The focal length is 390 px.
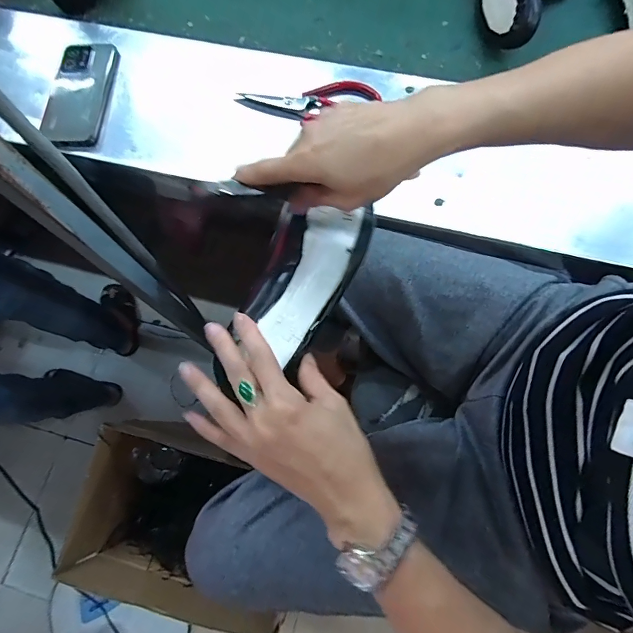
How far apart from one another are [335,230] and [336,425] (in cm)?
17.3

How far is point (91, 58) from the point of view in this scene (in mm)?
572

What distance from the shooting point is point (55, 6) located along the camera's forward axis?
63.7 centimetres

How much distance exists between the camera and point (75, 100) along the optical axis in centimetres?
55.6

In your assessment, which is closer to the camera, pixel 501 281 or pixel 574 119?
pixel 574 119

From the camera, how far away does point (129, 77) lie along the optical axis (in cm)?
56.4

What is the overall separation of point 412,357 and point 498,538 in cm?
20.3

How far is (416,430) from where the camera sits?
472 millimetres

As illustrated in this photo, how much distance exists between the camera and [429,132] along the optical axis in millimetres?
247

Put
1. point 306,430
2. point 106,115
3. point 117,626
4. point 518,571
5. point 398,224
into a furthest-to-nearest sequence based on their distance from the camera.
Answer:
point 117,626 → point 106,115 → point 398,224 → point 518,571 → point 306,430

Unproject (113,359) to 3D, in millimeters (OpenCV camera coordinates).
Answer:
(-651, 137, 1242)

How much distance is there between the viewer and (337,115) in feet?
0.907

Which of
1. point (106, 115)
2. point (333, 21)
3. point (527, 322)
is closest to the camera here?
point (527, 322)

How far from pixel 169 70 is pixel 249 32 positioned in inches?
6.00

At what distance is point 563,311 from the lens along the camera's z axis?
1.364 ft

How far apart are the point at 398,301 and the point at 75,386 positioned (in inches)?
37.63

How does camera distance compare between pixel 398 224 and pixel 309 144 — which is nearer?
pixel 309 144

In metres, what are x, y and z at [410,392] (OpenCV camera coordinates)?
(0.127, 0.103, 0.522)

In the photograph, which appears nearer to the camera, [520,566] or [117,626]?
[520,566]

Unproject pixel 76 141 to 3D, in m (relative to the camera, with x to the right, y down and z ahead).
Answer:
(-0.326, -0.238, 0.528)

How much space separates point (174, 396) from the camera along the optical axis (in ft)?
3.848

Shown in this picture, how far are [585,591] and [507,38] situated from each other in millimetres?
659

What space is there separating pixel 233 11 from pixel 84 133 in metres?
0.320
